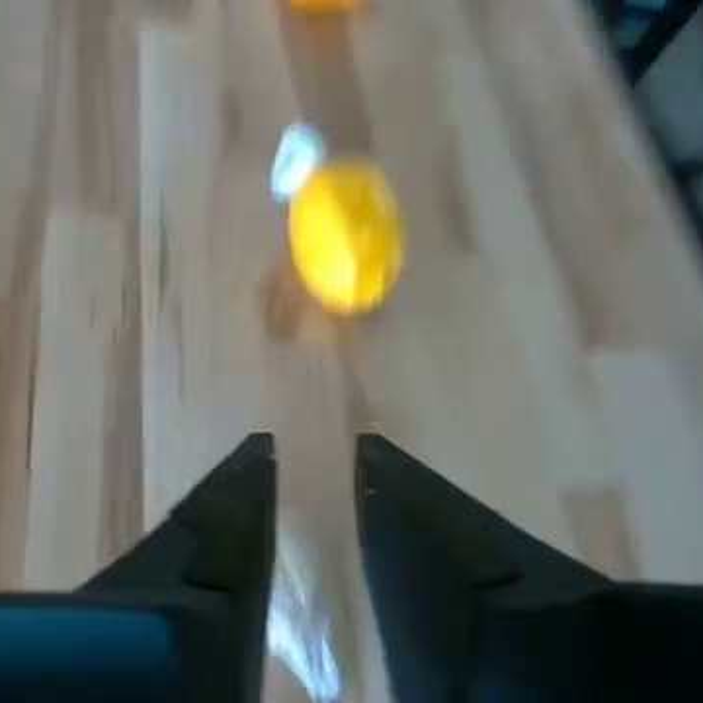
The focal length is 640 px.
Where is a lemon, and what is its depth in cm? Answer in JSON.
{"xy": [344, 211], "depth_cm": 27.4}
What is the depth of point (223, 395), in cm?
27.6
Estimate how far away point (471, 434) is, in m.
0.288
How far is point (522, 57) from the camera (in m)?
0.422
